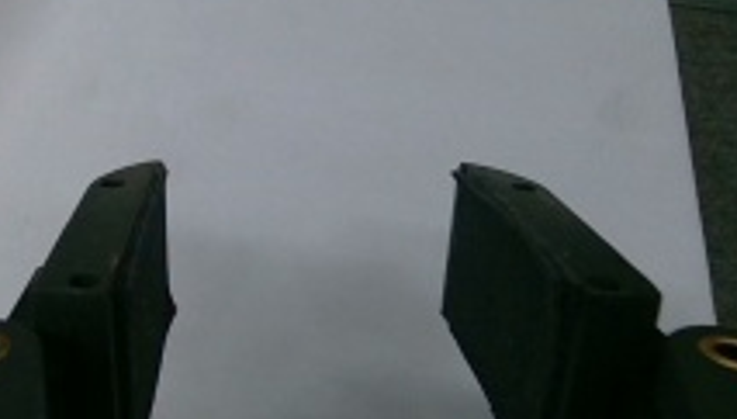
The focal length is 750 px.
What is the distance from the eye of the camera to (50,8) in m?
0.17

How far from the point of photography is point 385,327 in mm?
134

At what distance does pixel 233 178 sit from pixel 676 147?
0.09 meters

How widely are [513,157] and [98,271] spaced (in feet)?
0.33

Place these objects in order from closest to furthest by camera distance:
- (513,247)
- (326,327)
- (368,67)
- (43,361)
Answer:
1. (43,361)
2. (513,247)
3. (326,327)
4. (368,67)

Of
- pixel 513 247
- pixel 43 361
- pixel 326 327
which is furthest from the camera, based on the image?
pixel 326 327

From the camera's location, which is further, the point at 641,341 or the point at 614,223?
the point at 614,223

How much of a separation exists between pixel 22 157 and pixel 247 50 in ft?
0.18

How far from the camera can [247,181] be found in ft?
0.49

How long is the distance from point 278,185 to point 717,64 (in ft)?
3.64

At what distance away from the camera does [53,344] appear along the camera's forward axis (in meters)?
0.07

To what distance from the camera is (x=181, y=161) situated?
15.1 cm

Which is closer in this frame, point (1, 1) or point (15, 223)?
point (15, 223)

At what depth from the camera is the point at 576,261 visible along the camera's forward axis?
0.264 feet

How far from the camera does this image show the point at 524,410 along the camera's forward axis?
0.09 m

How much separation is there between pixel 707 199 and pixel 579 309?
993 millimetres

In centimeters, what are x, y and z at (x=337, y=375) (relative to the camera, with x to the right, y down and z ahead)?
(-0.6, 2.8, 12.8)

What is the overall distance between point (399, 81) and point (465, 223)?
0.239 feet

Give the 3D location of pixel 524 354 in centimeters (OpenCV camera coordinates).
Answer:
(1.6, 1.6, 8.4)

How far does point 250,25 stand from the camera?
0.571 feet

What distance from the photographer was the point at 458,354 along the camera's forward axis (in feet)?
0.43

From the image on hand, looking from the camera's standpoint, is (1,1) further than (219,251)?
Yes

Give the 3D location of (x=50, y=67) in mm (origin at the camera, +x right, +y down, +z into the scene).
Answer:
(-73, -33, 163)
